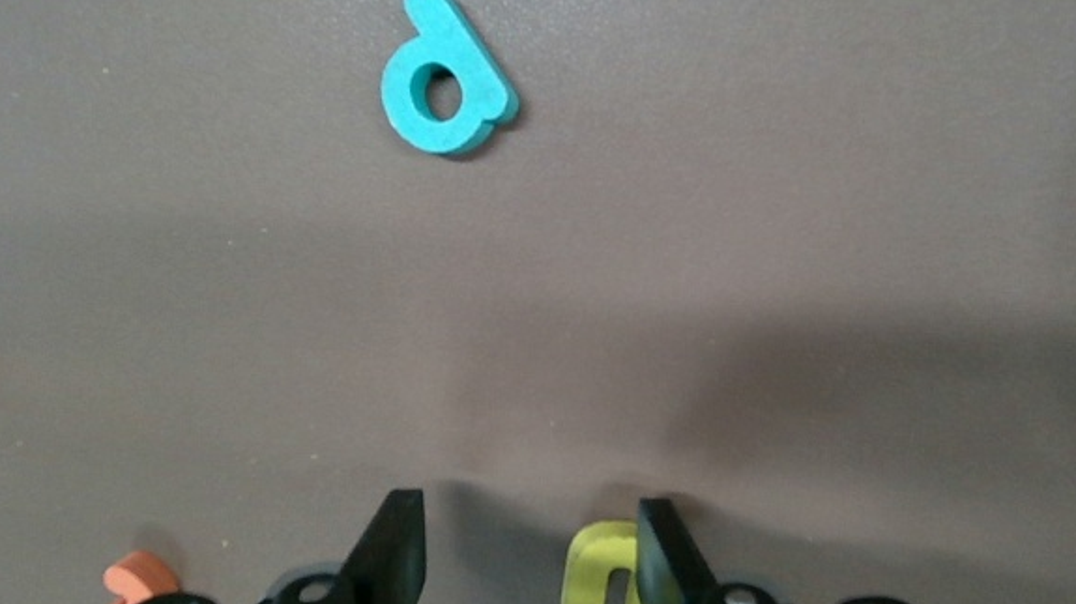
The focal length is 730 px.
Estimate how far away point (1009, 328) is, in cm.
14.2
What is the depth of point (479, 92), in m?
0.147
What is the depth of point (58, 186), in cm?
17.8
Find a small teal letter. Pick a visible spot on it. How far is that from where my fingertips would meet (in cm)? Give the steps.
Where the fingertips would meet: at (537, 533), depth: about 16.4 cm
Small teal letter: at (444, 43), depth: about 14.6 cm
Ahead = object depth - fingertip depth = 14.6 - 16.4 = -1.8 cm
Right of the fingertips: about -1.8 cm
Down from the fingertips: about -10.6 cm
Straight-line distance = sqrt(ahead^2 + right^2 + down^2) = sqrt((-1.8)^2 + (-1.8)^2 + (-10.6)^2) = 10.9 cm
